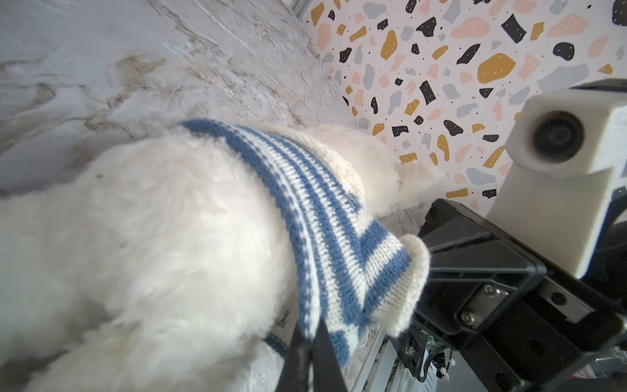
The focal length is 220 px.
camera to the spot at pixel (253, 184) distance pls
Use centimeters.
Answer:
approximately 8.1 cm
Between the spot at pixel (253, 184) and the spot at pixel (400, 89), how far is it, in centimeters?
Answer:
approximately 66.3 cm
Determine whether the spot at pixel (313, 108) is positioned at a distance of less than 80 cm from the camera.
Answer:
yes
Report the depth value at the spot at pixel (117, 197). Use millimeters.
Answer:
approximately 65 mm
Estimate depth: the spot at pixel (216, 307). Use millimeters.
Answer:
approximately 68 mm
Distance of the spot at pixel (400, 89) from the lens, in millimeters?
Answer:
approximately 608 mm
